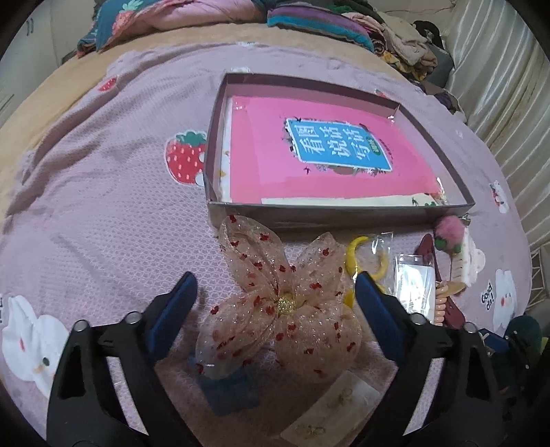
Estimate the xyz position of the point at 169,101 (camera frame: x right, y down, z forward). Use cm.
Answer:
(-13.7, -15.3, 22.0)

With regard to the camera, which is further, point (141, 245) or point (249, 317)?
point (141, 245)

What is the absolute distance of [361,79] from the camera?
393 mm

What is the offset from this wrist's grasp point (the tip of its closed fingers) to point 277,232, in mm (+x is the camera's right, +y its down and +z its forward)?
(2, -25, 27)

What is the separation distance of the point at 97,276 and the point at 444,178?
1.335 feet

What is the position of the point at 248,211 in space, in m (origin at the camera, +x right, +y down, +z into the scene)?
(-0.016, -0.005, 0.128)

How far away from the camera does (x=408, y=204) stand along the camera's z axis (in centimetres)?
20.0

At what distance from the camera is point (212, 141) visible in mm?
163

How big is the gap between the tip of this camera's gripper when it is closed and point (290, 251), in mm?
28

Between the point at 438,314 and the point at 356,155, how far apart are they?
0.190 metres

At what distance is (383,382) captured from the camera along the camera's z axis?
0.352 feet

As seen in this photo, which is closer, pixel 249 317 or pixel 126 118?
pixel 249 317

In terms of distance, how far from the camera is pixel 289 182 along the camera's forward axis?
18.7 cm

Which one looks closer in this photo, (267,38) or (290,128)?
(290,128)

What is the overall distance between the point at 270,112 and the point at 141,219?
197mm

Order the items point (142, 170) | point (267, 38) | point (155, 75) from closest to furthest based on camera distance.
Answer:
point (142, 170)
point (155, 75)
point (267, 38)

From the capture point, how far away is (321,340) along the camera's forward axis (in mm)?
95

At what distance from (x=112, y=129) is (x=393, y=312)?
12.09 inches

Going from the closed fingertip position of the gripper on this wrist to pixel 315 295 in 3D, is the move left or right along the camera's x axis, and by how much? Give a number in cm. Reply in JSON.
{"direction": "right", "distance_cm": 2.3}

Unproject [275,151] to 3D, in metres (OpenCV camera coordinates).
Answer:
(0.001, -0.068, 0.206)

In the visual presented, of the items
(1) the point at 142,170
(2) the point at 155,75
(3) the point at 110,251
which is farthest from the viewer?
(2) the point at 155,75

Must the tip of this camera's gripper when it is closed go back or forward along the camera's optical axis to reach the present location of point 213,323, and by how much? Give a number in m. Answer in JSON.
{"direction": "back", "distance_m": 0.042}

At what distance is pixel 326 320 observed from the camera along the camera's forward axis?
102mm

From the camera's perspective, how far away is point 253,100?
0.260m

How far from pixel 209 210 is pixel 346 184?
13.5 centimetres

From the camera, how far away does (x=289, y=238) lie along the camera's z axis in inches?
6.25

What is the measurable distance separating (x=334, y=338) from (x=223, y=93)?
0.875ft
